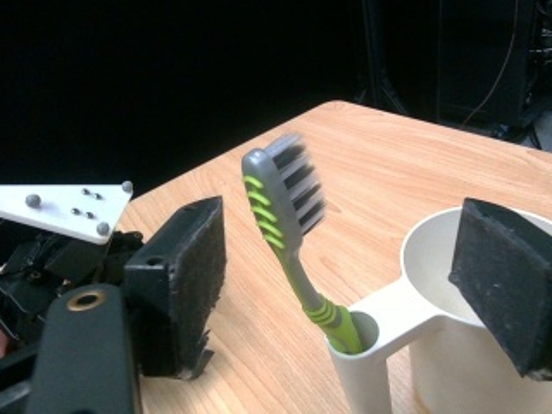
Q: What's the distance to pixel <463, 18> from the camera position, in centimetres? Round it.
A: 122 cm
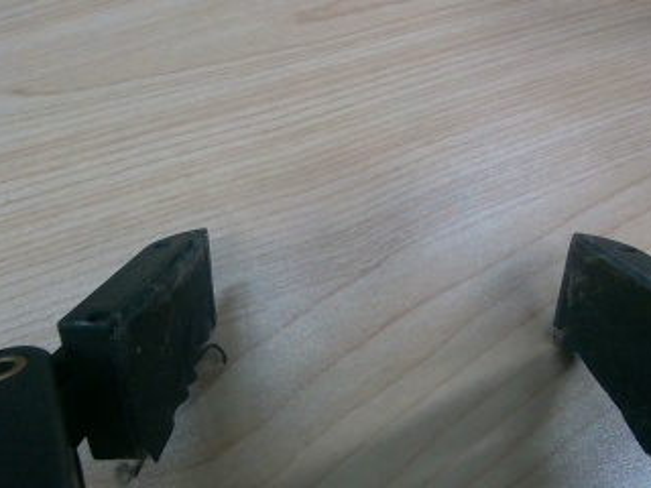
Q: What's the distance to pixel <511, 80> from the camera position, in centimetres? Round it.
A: 14 cm
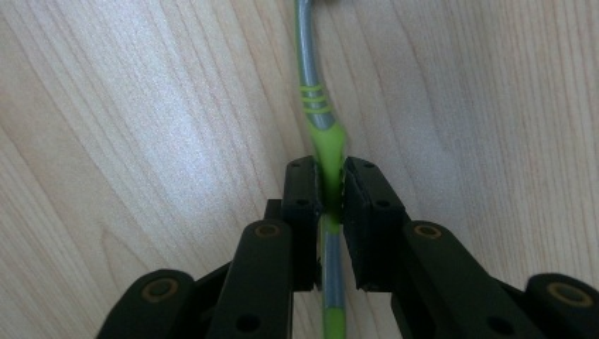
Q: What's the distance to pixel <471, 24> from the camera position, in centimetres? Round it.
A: 10 cm
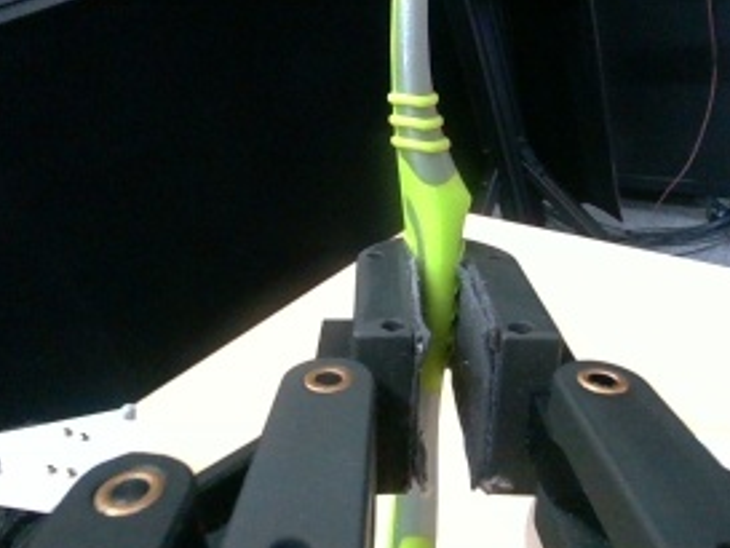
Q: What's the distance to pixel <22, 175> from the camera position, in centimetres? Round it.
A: 99 cm
